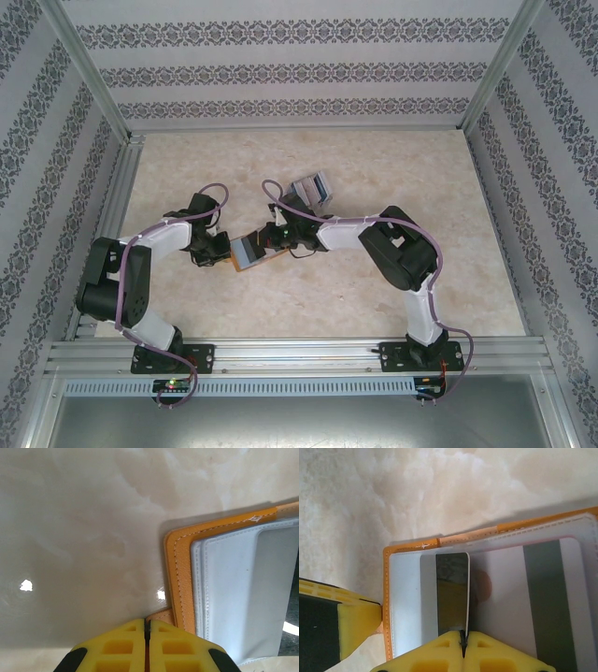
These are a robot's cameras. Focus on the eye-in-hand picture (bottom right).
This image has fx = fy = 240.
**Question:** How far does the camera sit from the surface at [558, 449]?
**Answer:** 82 millimeters

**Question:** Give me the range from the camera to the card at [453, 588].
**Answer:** 110 millimeters

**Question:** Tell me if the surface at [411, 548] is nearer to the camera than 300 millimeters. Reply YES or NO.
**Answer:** YES

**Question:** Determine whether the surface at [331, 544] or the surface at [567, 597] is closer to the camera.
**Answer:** The surface at [567, 597]

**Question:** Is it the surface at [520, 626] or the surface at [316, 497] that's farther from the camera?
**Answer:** The surface at [316, 497]

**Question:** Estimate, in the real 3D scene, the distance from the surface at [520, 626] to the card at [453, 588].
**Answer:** 36 millimeters

